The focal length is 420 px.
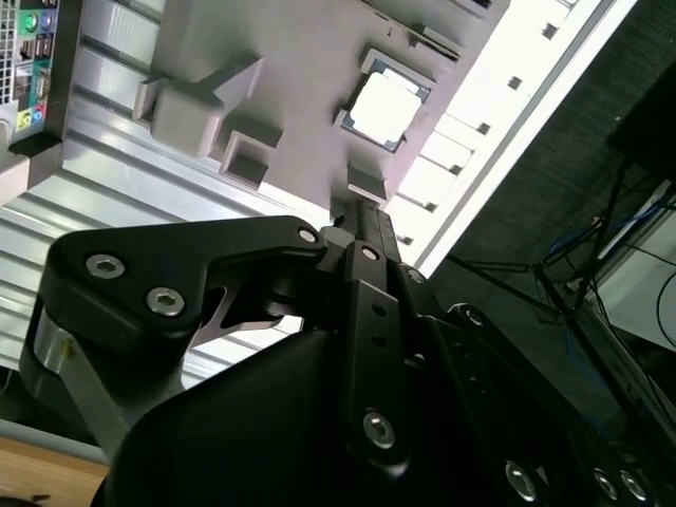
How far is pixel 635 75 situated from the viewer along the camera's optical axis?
3.543 feet

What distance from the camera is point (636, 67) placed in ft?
3.51

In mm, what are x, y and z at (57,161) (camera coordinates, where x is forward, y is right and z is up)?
(342, -230, 74)

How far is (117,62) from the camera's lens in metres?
0.32

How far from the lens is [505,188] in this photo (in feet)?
4.12

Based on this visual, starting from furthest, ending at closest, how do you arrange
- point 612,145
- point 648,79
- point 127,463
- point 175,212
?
point 612,145
point 648,79
point 175,212
point 127,463

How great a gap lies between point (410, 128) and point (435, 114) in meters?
0.02

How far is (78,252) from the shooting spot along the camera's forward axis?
7.5 centimetres

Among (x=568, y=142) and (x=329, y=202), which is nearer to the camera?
(x=329, y=202)

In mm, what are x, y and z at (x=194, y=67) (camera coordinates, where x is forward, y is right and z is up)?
(316, -108, 139)

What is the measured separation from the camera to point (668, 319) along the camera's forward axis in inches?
52.35

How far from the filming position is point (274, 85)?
0.32 m

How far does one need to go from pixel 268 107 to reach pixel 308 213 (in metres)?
0.10

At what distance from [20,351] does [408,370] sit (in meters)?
0.56

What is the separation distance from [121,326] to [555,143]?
1328 mm

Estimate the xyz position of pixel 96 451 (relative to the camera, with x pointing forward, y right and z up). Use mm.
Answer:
(869, -504, -423)

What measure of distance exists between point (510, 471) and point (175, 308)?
0.205 ft

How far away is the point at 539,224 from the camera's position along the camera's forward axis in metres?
1.32

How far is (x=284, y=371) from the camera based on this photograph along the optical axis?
0.247ft

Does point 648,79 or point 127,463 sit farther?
point 648,79

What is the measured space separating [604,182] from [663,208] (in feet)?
0.56

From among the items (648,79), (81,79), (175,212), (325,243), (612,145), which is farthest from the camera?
(612,145)

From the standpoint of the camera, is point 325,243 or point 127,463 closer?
point 127,463
